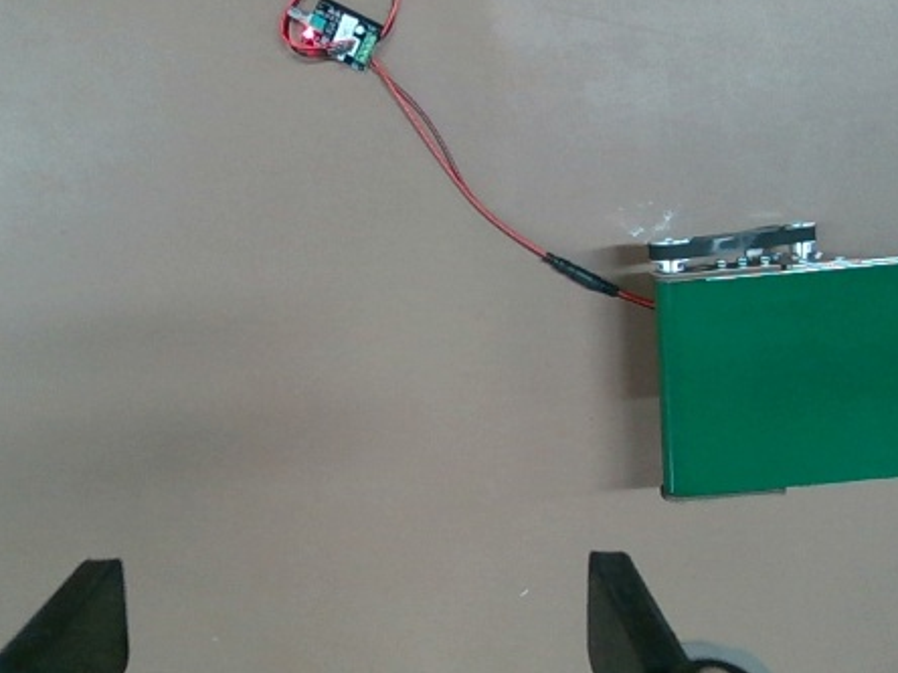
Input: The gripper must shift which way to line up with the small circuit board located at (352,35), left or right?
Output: For the small circuit board located at (352,35), it's left.
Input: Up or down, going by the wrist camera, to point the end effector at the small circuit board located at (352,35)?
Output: That's a move up.
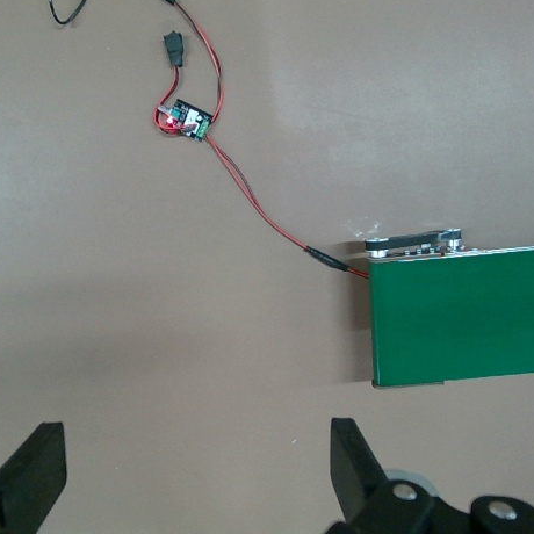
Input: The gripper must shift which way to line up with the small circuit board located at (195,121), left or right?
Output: For the small circuit board located at (195,121), it's left.
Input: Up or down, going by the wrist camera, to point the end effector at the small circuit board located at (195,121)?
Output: That's a move up.
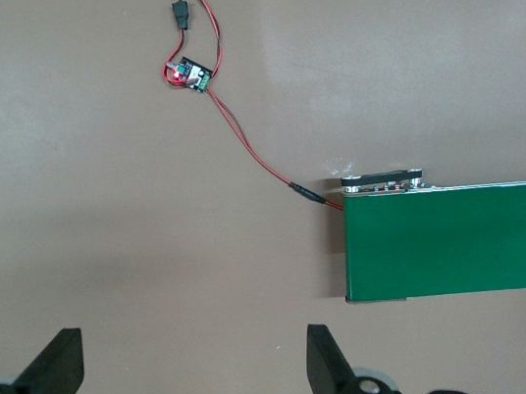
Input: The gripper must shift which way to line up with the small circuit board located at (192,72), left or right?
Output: For the small circuit board located at (192,72), it's left.
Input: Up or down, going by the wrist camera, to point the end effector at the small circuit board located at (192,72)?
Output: That's a move up.
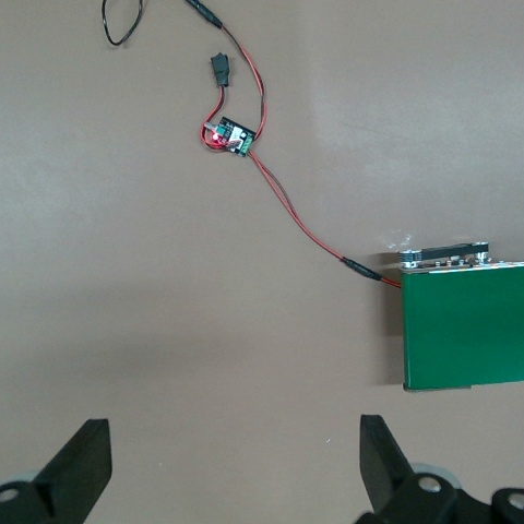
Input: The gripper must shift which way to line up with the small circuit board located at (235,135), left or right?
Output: For the small circuit board located at (235,135), it's left.
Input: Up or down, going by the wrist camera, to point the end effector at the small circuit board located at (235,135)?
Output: That's a move up.
